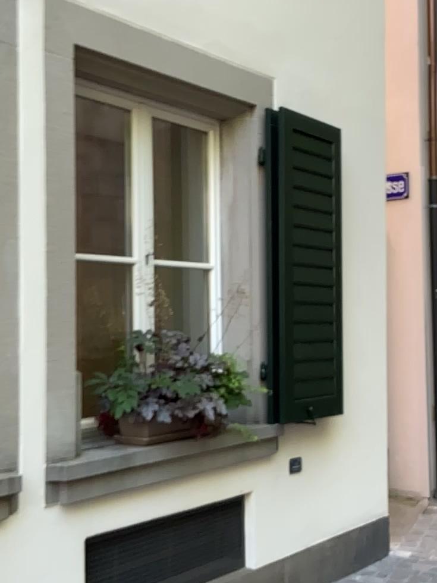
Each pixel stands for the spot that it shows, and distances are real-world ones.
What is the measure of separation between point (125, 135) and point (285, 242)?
964mm

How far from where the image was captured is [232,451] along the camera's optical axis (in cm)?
422

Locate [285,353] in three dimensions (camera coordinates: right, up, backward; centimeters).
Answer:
(32, -30, -458)

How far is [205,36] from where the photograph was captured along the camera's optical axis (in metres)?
4.27

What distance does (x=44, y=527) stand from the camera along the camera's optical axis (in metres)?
3.46

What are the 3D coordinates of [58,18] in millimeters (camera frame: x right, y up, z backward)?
(-582, 993, -3570)

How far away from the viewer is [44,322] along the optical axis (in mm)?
3522

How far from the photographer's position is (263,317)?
457cm

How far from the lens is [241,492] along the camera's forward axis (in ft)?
14.6

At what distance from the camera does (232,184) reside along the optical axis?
15.1ft

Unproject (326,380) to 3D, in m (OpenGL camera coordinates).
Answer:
(0.54, -0.45, -4.84)

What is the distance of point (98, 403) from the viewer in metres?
3.86

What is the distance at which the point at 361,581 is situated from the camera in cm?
491
